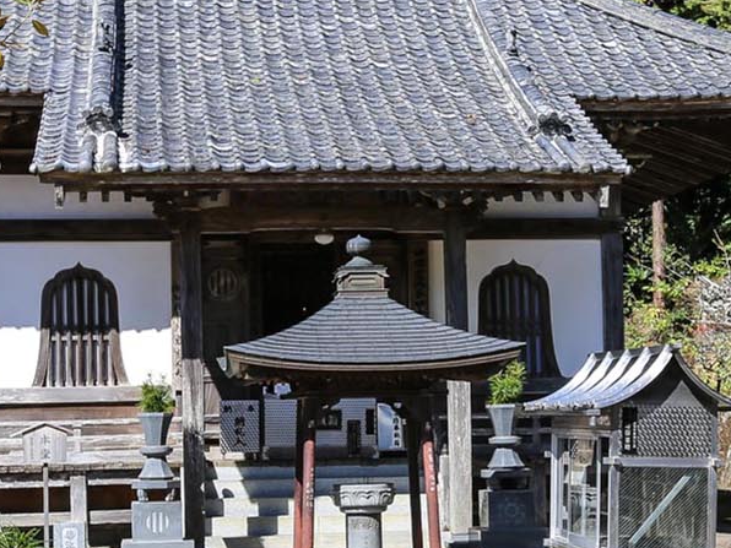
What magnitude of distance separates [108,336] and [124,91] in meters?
2.60

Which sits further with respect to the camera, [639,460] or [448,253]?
[448,253]

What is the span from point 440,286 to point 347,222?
4.72 feet

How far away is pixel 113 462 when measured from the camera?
17.3m

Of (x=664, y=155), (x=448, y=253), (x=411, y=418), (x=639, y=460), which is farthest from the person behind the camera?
(x=664, y=155)

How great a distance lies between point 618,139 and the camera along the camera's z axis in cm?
2021

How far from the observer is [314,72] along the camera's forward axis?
19581 millimetres

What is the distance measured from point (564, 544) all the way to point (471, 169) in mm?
5880

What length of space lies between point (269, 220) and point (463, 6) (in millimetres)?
4660

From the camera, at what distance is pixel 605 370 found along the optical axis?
1265cm

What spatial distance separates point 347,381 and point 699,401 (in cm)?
368

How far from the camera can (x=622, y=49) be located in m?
20.6

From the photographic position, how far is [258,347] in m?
14.7

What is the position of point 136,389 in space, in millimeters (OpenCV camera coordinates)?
(-2377, 1196, 18668)

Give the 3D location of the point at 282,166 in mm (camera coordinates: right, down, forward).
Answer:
(-798, -1045, 17232)

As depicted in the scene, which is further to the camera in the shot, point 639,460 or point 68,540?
point 68,540

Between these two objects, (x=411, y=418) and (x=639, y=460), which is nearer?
(x=639, y=460)

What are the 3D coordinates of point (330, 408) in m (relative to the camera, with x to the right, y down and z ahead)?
(-0.44, 1.71, 22.77)

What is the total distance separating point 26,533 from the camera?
823 centimetres

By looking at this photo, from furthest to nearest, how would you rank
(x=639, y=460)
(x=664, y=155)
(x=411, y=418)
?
(x=664, y=155), (x=411, y=418), (x=639, y=460)

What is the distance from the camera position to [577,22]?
21300 mm

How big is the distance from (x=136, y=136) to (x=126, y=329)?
2.38 meters

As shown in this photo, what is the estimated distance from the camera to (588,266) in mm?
19817
